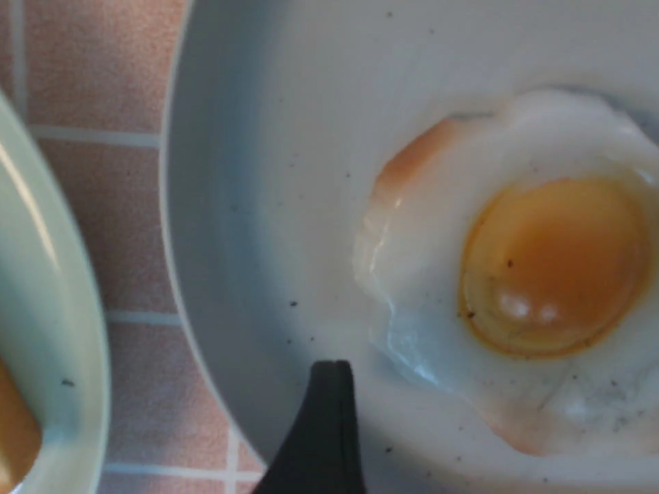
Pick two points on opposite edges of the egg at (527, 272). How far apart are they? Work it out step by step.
Physical size ≈ 8.1 cm
Edges: (527, 92), (527, 453)
Apparent size = 453 - 92 = 361 px
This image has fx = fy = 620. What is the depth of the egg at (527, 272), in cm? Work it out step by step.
Depth = focal length × physical size / apparent size = 620 × 8.1 / 361 = 13.9 cm
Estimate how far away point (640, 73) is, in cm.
12.5
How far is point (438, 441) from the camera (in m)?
0.148
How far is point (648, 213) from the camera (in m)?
0.130
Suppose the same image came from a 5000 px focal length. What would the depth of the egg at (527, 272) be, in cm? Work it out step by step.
Depth = focal length × physical size / apparent size = 5000 × 8.1 / 361 = 112.2 cm
